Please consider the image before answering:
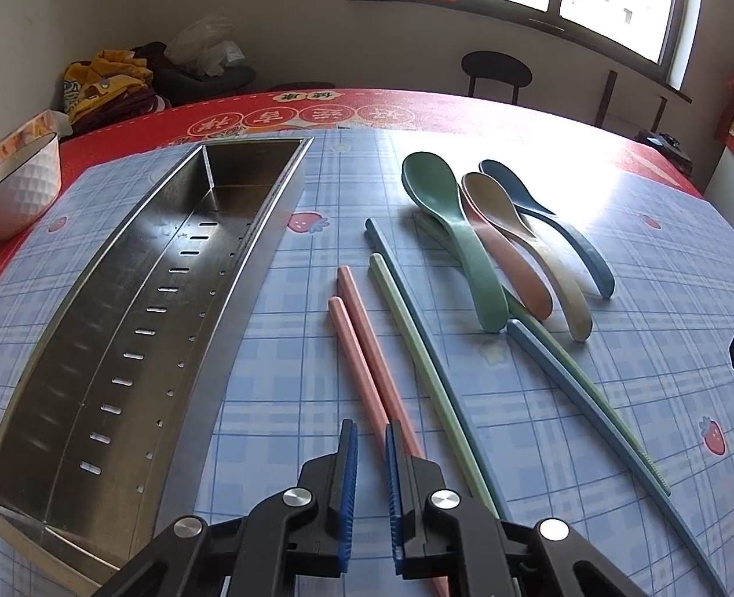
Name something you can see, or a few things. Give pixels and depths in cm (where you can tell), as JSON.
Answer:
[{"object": "steel tray", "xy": [256, 277]}, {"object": "green chopstick", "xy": [419, 347], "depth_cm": 16.0}, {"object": "white bowl", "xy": [19, 185]}]

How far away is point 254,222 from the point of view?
16.4 cm

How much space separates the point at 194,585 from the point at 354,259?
0.602 ft

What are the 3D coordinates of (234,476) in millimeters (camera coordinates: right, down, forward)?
(-52, 68, 121)

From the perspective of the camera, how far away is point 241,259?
0.477 ft

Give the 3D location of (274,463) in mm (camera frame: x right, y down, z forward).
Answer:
(-37, 64, 126)

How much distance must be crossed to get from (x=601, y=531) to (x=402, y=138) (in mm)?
367

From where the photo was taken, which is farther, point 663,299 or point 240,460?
point 663,299

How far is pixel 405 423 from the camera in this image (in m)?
0.133

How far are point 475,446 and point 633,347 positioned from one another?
0.132 m

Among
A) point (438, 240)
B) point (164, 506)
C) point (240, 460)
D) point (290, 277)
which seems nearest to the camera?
point (164, 506)

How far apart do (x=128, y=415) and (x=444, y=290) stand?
0.176 m

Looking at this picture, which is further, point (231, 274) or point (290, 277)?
point (290, 277)

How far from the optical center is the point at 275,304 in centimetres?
18.3

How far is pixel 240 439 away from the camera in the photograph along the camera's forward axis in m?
0.132

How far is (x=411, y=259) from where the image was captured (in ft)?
0.691

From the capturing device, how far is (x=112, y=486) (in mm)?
109

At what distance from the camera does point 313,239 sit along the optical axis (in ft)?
0.727
